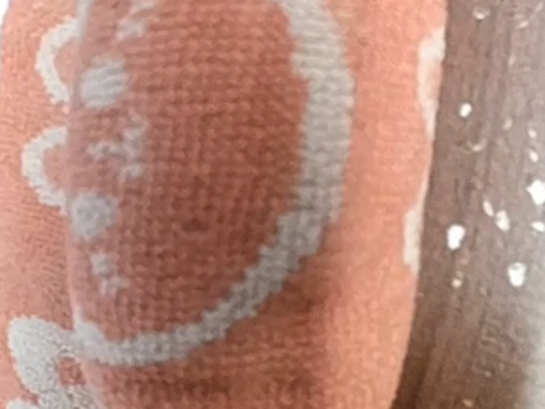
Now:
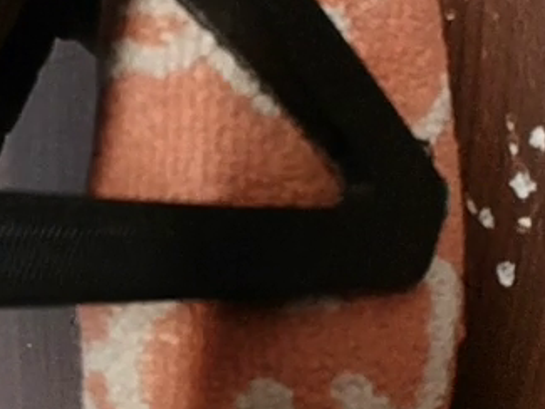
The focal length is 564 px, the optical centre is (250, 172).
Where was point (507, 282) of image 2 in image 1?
[517, 282]
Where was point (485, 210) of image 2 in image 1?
[501, 212]
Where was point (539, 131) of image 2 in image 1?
out of view
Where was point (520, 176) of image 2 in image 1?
[538, 183]
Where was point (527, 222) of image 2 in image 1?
[541, 226]
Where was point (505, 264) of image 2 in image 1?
[517, 265]
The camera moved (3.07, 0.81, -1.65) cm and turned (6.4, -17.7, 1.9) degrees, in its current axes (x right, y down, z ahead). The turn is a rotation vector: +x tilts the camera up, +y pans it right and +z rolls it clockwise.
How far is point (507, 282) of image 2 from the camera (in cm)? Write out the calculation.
In image 1: (517, 282)
Lens distortion: too large to triangulate
Depth by eye ~ 8.7 cm
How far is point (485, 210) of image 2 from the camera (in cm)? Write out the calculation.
In image 1: (501, 212)
Lens distortion: too large to triangulate
Depth by eye ~ 9.0 cm
